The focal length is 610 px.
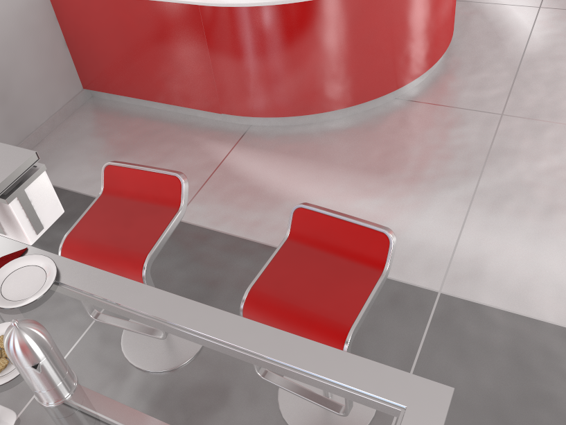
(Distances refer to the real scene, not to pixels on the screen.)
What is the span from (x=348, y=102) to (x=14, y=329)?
290 centimetres

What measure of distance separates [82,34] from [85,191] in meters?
1.16

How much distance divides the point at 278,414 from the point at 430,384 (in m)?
0.37

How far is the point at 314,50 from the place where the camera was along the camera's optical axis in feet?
11.9

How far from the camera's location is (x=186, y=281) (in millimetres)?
3153

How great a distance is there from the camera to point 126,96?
174 inches

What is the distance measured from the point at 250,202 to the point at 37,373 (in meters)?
2.16

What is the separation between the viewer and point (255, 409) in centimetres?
150

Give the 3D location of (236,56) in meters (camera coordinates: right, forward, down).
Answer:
(-0.28, 3.70, -0.95)

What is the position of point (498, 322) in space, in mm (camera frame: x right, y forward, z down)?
(959, 2788, 486)

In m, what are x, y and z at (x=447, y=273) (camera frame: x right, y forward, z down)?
(0.79, 3.01, 0.29)

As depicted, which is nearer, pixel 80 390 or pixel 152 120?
pixel 80 390

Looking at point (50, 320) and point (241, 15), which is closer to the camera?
point (50, 320)

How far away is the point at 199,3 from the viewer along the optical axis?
353 centimetres

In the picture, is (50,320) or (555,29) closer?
(50,320)

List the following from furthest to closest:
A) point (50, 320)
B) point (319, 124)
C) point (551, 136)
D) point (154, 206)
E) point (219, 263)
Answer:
point (319, 124)
point (551, 136)
point (219, 263)
point (154, 206)
point (50, 320)

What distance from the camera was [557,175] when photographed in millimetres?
3426

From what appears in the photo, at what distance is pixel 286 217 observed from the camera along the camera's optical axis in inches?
134

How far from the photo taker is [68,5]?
4.00 metres

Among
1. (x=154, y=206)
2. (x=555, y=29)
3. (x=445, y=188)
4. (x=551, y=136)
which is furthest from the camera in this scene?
(x=555, y=29)

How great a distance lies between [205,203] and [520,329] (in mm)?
1796

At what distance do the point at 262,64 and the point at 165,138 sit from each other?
864 mm

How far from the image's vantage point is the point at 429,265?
10.0 ft
